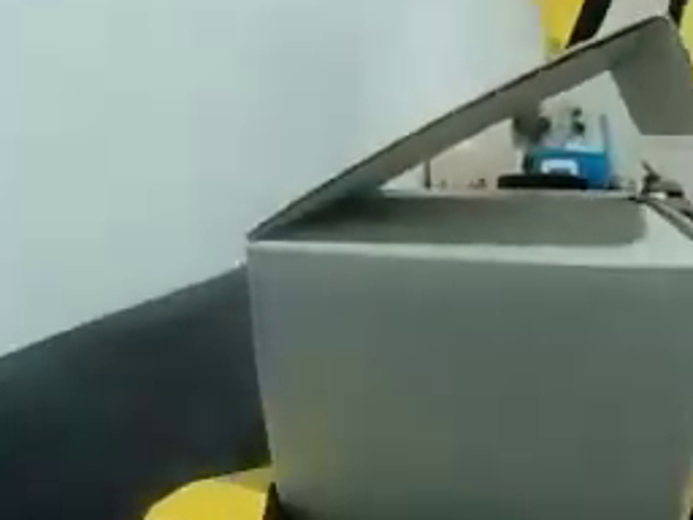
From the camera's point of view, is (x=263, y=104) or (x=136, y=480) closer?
(x=136, y=480)

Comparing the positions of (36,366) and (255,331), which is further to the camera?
(36,366)

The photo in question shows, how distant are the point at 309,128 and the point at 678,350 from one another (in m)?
0.956

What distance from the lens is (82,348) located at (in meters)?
0.524

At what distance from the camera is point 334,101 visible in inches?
40.94

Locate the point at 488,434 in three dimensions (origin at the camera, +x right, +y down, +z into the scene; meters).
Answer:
(0.019, 0.025, 0.076)

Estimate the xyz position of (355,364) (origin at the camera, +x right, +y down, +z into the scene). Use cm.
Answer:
(0.1, 1.5, 8.0)

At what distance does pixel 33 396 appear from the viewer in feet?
1.355

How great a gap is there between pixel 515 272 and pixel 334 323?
2.6 cm

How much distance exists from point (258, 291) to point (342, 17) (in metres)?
1.054

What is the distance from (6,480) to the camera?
0.295 meters

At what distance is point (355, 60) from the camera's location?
109.3 centimetres

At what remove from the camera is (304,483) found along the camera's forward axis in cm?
8.9

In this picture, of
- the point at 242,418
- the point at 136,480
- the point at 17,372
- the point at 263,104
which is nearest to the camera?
the point at 136,480

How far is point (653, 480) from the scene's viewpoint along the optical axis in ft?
0.225

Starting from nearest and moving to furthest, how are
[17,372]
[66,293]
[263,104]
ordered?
[17,372] < [66,293] < [263,104]

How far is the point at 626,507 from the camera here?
2.80 inches

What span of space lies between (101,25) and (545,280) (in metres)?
0.653

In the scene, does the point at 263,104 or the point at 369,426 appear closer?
the point at 369,426

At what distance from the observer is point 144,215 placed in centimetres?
67.9

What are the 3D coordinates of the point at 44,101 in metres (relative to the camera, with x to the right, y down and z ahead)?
(-0.327, -0.156, 0.529)

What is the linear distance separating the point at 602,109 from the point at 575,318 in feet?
7.879
